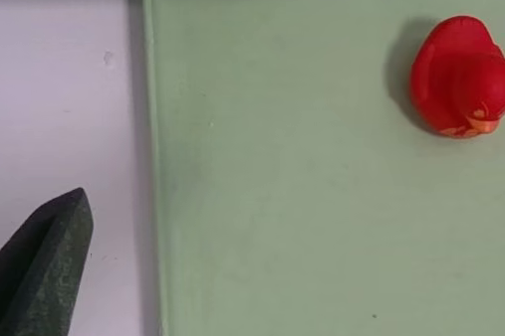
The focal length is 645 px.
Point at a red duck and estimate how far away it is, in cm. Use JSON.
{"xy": [465, 79], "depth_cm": 25.4}
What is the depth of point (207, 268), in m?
0.258
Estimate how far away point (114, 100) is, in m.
0.261
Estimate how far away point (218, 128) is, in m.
0.266
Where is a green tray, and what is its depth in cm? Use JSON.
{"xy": [292, 319], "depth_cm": 26.2}
